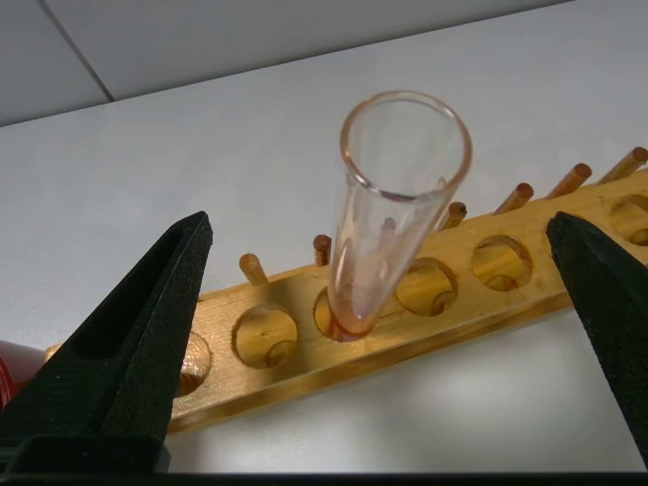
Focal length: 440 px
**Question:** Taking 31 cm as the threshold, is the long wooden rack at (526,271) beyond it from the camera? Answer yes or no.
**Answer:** no

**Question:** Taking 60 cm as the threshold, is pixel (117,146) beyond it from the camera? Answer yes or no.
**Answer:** no

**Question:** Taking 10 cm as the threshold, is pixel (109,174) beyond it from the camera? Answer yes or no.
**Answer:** yes

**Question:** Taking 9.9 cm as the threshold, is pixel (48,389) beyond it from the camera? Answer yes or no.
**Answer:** no

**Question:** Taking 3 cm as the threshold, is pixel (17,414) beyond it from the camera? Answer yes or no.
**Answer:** yes

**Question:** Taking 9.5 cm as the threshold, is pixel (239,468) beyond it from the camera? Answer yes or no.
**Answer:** yes

